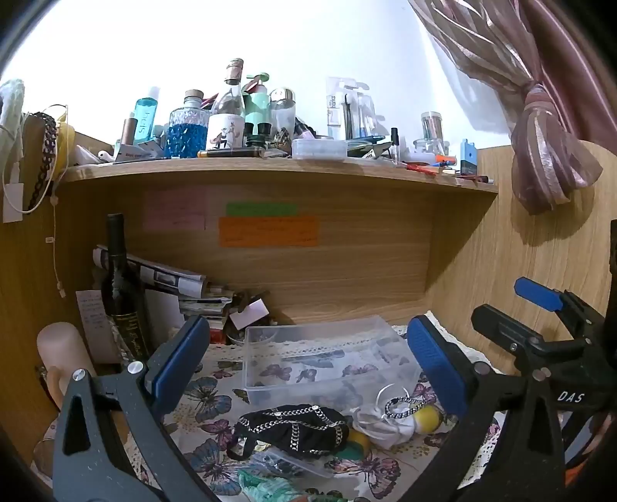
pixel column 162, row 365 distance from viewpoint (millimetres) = 64
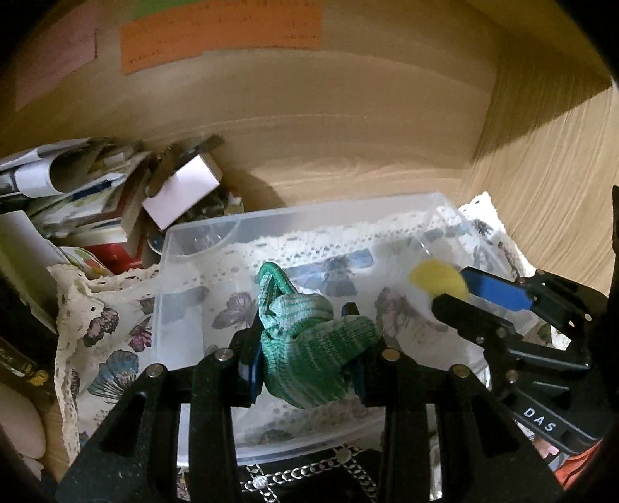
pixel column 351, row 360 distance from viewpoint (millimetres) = 80
